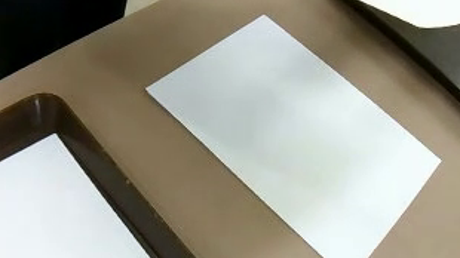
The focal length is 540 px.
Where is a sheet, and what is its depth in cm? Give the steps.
Position in the image: (315, 149)
Edges: (211, 48), (395, 222)
Span in pixels = sqrt((395 - 211)^2 + (222 - 48)^2) = 253 px
Real span ≈ 29.7 cm
Distance from the camera = focal length * real span / span in pixels = 540 * 29.7 / 253 = 63.4 cm
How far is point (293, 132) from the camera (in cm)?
59.7
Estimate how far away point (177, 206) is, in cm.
52.3
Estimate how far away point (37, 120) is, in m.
0.531
